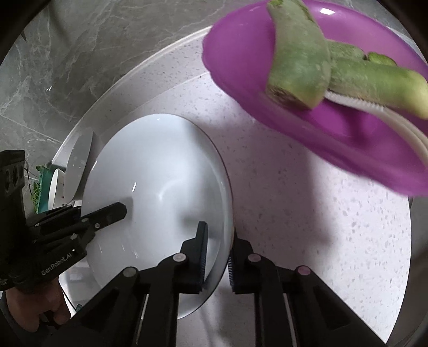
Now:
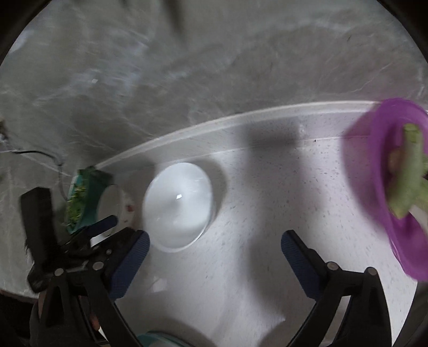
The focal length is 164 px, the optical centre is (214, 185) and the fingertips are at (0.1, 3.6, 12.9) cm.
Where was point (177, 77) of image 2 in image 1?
[71, 64]
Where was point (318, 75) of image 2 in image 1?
[166, 14]
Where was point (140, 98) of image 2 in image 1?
[57, 88]
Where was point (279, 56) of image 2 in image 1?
[126, 18]
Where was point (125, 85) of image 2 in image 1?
[46, 81]
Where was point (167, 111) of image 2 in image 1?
[76, 93]
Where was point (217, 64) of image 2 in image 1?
[90, 45]
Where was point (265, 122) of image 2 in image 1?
[139, 74]
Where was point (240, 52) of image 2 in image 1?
[99, 30]
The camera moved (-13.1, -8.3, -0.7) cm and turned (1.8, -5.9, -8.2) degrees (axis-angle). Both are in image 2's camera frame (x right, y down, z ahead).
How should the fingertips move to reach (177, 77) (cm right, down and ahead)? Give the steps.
Same point in image 1: (71, 64)
Lens distortion: too large to triangulate
Estimated depth ≈ 15.2 cm
Right of the camera ≈ -4.1 cm
Down from the camera ≈ -12.1 cm
From the fingertips = (right, down, depth) − fingertips = (-4.1, -12.1, 15.2) − (0.1, 3.6, 12.9) = (-4.2, -15.7, 2.3) cm
Between the fingers? no
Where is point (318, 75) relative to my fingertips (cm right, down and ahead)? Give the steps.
Same point in image 1: (166, 14)
Lens distortion: too large to triangulate
Estimated depth ≈ 12.1 cm
Right of the camera ≈ 11.5 cm
Down from the camera ≈ -12.1 cm
From the fingertips = (right, down, depth) − fingertips = (11.5, -12.1, 12.1) − (0.1, 3.6, 12.9) = (11.4, -15.7, -0.8) cm
Between the fingers? no
